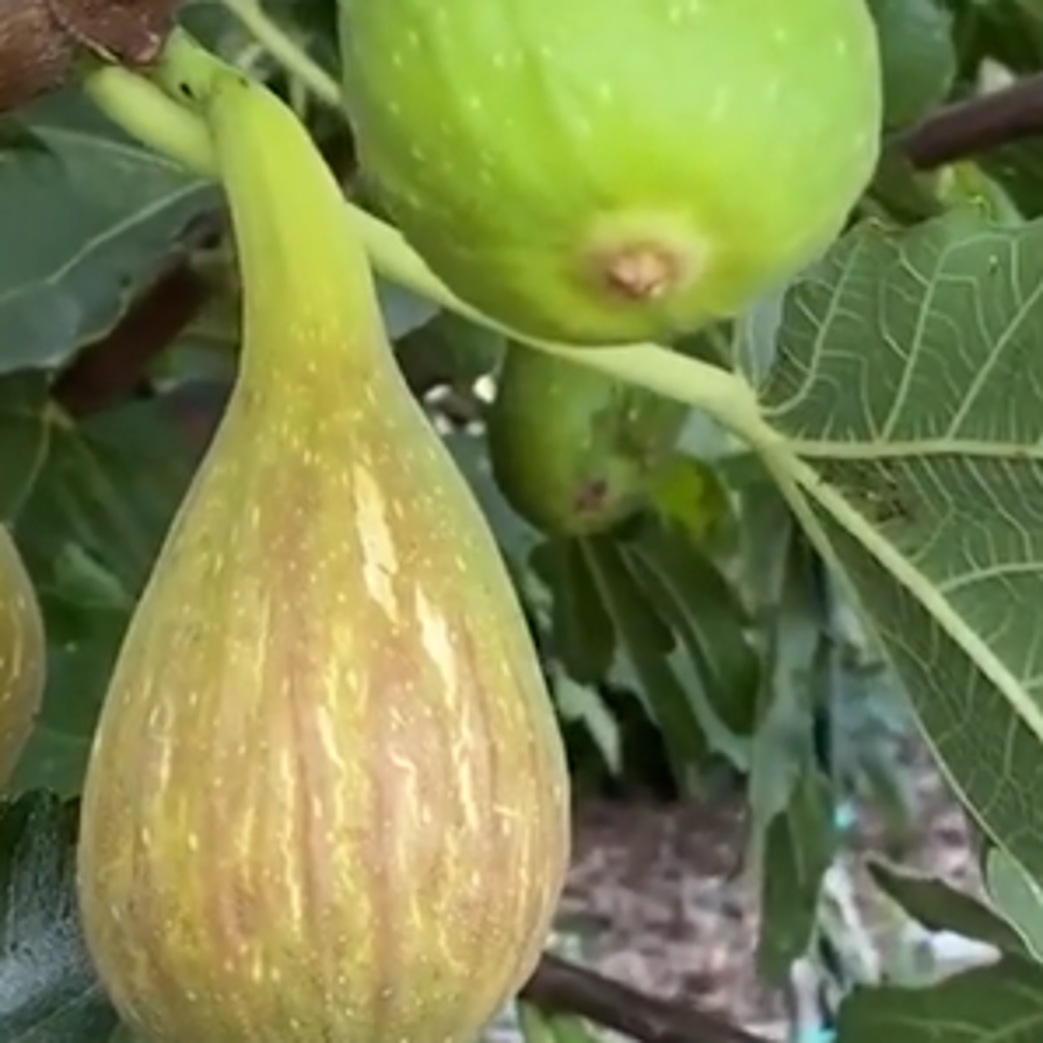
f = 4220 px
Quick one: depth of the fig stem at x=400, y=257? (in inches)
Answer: approx. 15.3 inches
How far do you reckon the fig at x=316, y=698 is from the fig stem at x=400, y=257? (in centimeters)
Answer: approx. 6.2 centimeters
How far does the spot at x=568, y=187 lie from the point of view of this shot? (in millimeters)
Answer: approx. 332 millimeters
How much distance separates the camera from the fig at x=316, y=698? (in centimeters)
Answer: approx. 34.2 centimeters
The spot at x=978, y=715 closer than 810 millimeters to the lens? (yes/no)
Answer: yes
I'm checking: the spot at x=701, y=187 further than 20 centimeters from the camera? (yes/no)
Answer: yes
